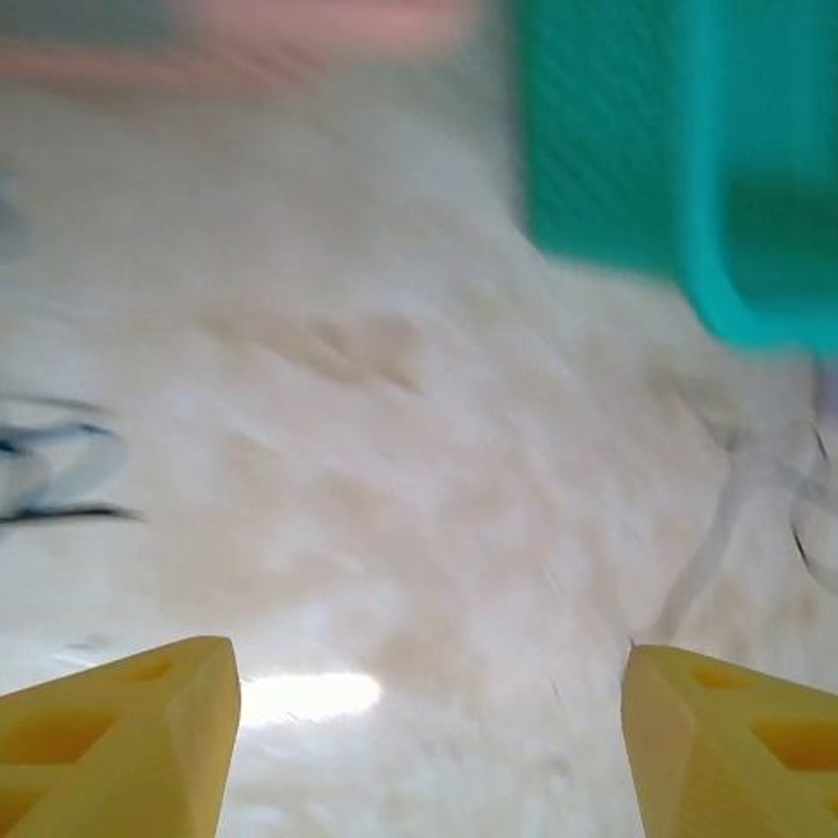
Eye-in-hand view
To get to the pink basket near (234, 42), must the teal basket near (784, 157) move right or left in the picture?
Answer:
Left
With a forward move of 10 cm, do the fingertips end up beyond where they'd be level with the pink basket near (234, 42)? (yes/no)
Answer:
No
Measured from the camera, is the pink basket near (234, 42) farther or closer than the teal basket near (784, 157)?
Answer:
Closer
